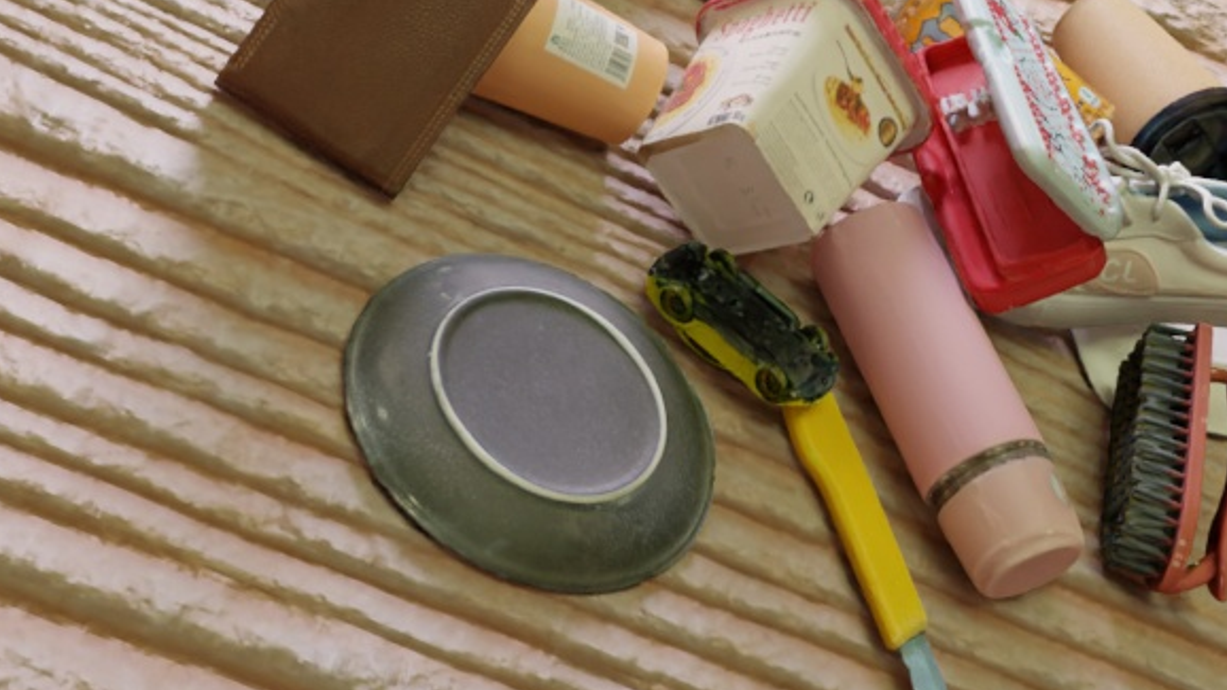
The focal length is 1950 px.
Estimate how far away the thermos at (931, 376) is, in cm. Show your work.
Opposite edges: (854, 211), (1041, 588)
True size across the line of sight ≈ 20.9 cm
Size in pixels = √((1041 - 854)² + (588 - 211)²) = 421 px
Distance from the camera = focal length · true size / size in pixels = 1950 · 20.9 / 421 = 96.8 cm
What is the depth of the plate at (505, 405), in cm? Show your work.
Opposite edges: (348, 428), (712, 430)
True size across the line of sight ≈ 16.0 cm
Size in pixels = √((712 - 348)² + (430 - 428)²) = 364 px
Distance from the camera = focal length · true size / size in pixels = 1950 · 16.0 / 364 = 85.7 cm
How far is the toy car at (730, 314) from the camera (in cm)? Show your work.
Opposite edges: (656, 258), (828, 395)
True size across the line of sight ≈ 10.6 cm
Size in pixels = √((828 - 656)² + (395 - 258)²) = 220 px
Distance from the camera = focal length · true size / size in pixels = 1950 · 10.6 / 220 = 94.0 cm
